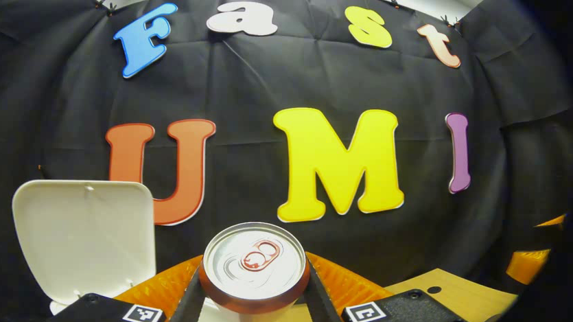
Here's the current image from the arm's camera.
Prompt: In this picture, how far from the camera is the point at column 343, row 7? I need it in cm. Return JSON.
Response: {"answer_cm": 61.2}

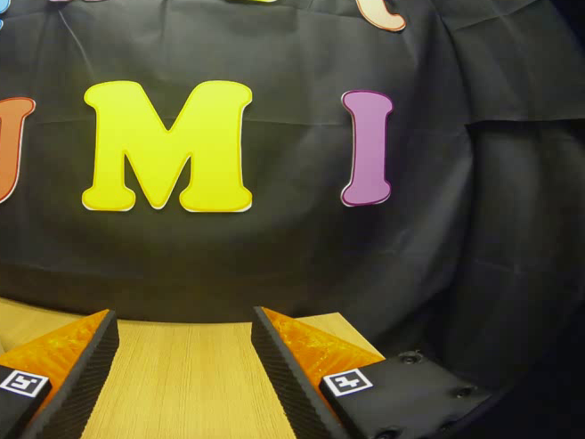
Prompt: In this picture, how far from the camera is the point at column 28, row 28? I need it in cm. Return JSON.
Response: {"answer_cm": 32.9}

